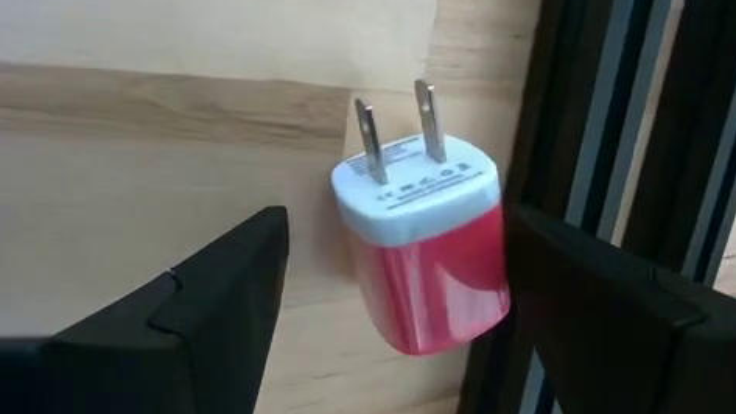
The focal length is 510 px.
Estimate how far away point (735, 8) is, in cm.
13.2
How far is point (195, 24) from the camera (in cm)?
9.2
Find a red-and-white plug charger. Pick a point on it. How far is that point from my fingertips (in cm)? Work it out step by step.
Where the fingertips would meet: at (406, 233), depth ≈ 10.9 cm
Red-and-white plug charger: at (416, 187), depth ≈ 9.5 cm
Ahead = object depth - fingertip depth = 9.5 - 10.9 = -1.4 cm
Right of the fingertips ≈ 0.0 cm
Down from the fingertips ≈ -1.1 cm
Distance = √(ahead² + right² + down²) = √((-1.4)² + 0.0² + (-1.1)²) = 1.8 cm
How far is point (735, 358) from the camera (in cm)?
5.0
